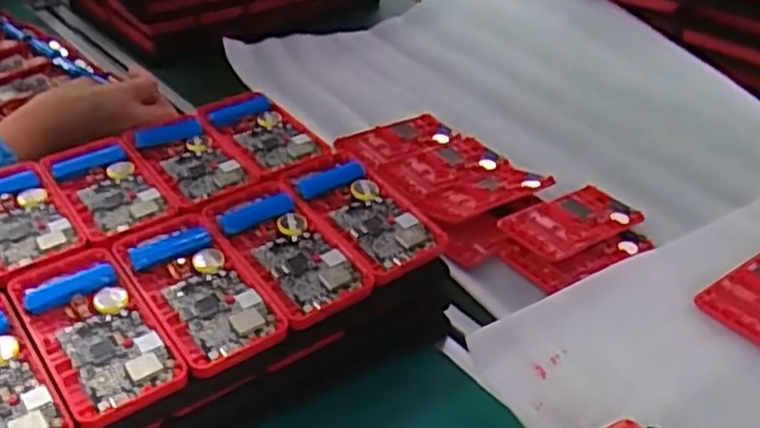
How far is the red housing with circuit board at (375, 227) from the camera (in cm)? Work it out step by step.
Opposite edges: (322, 162), (417, 266)
True span: about 9.7 cm
Apparent span = sqrt((417 - 322)^2 + (266 - 162)^2) = 141 px
Focal length: about 700 px
Depth = focal length * true span / apparent span = 700 * 9.7 / 141 = 48.2 cm
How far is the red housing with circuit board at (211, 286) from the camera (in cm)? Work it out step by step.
Opposite edges: (160, 223), (248, 359)
True span: about 9.7 cm
Apparent span = sqrt((248 - 160)^2 + (359 - 223)^2) = 162 px
Depth = focal length * true span / apparent span = 700 * 9.7 / 162 = 41.9 cm
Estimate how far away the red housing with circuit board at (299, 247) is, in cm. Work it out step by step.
Opposite edges: (247, 190), (341, 311)
True span: about 9.9 cm
Apparent span = sqrt((341 - 247)^2 + (311 - 190)^2) = 153 px
Depth = focal length * true span / apparent span = 700 * 9.9 / 153 = 45.3 cm
